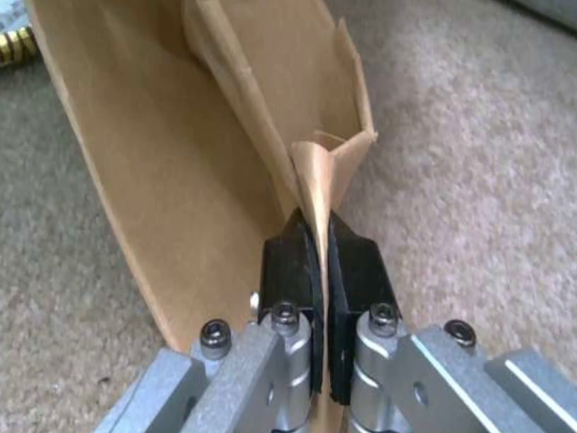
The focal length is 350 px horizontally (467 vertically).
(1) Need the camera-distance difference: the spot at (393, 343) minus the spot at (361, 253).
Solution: -2.5 cm
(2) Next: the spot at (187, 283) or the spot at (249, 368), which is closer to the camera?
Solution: the spot at (249, 368)
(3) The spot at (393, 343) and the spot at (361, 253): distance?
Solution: 3.0 cm
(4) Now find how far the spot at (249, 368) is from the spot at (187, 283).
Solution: 9.1 cm
